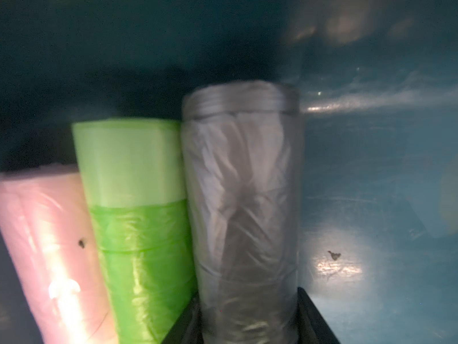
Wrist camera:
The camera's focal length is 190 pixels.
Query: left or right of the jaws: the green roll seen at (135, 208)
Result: Left.
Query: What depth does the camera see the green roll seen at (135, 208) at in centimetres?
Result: Approximately 7 centimeters.
